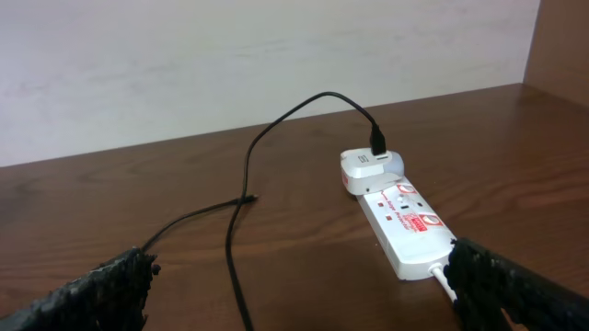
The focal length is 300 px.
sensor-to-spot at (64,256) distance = 0.354 m.
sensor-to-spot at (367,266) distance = 0.289 m.
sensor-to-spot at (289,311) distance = 0.259 m.
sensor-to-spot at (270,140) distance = 0.548 m.
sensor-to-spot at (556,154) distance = 0.401 m.
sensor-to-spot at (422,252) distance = 0.264 m.
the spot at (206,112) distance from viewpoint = 0.582 m.
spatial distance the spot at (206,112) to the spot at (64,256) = 0.329 m.
